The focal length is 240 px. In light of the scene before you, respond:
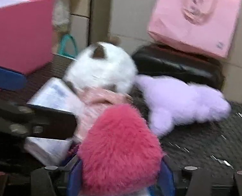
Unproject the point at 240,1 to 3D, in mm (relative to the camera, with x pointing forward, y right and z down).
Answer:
(760, 442, -365)

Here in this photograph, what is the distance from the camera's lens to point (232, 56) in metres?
0.940

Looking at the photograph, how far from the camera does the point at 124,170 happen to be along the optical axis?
0.120 metres

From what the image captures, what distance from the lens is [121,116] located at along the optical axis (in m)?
0.141

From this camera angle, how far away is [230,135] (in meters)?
0.262

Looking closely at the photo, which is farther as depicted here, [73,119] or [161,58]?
[161,58]

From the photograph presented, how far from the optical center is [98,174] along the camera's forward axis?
12.0cm

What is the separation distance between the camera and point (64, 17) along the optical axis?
127.7 cm

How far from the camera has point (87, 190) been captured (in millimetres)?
121

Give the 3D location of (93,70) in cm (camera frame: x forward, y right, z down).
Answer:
(25.3, -2.9, -3.0)

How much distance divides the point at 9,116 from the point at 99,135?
52mm

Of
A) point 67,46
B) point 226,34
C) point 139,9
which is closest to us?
point 226,34

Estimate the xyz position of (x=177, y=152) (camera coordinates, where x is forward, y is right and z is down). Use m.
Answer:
(0.231, 0.057, 0.054)

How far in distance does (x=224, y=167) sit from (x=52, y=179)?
18.2 cm

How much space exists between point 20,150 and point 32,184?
0.059ft

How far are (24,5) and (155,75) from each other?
65.4 cm

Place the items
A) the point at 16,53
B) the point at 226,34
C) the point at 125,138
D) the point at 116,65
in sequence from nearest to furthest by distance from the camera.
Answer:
the point at 125,138 < the point at 116,65 < the point at 16,53 < the point at 226,34

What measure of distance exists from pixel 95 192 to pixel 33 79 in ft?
0.833

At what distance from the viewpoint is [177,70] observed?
839 millimetres

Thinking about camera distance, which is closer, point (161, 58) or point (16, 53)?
point (16, 53)

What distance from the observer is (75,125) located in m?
0.146

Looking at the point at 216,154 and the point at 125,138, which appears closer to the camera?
the point at 125,138

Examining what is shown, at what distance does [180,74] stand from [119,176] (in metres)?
0.762
